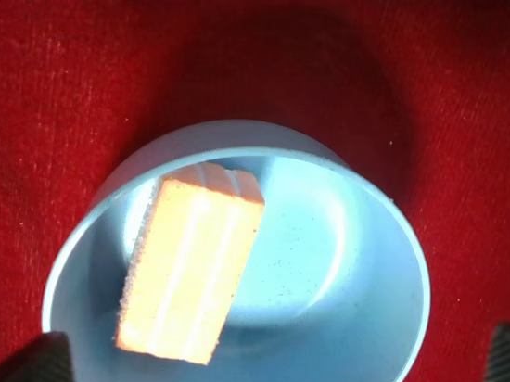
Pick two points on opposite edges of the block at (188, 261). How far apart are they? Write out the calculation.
Actual size ≈ 6.9 cm
Edge pixels: (157, 356), (220, 166)
Size in the image = √((220 − 157)² + (356 − 166)²) = 200 px
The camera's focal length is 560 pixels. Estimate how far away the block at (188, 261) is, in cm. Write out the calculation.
Depth = focal length × actual size / size in the image = 560 × 6.9 / 200 = 19.3 cm
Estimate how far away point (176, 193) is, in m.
0.172
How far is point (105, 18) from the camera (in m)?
0.178
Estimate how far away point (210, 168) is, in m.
0.186
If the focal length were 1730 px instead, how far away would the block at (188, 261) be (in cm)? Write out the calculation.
Depth = focal length × actual size / size in the image = 1730 × 6.9 / 200 = 59.7 cm
